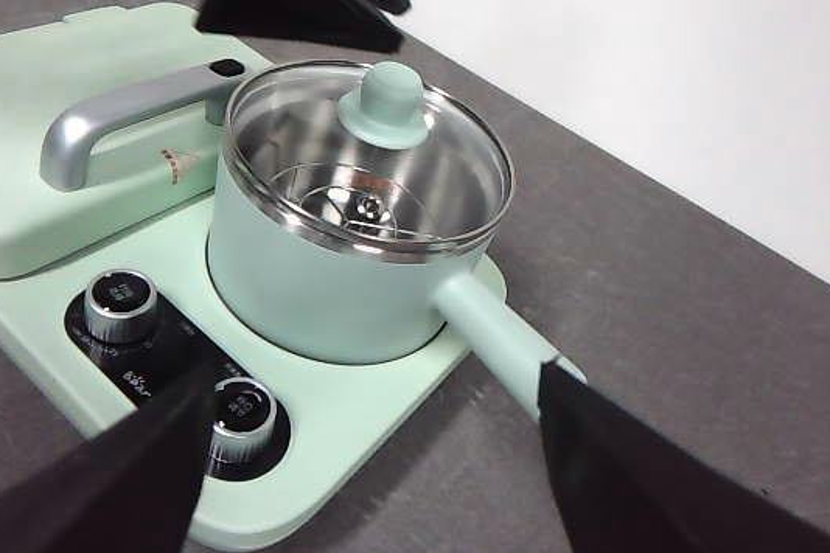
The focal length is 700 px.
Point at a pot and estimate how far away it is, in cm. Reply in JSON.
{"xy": [414, 160], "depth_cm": 38.0}
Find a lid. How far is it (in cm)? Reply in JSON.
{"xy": [358, 156], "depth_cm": 36.5}
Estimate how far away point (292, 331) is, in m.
0.363
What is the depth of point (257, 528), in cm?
30.0
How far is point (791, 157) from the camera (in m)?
0.655
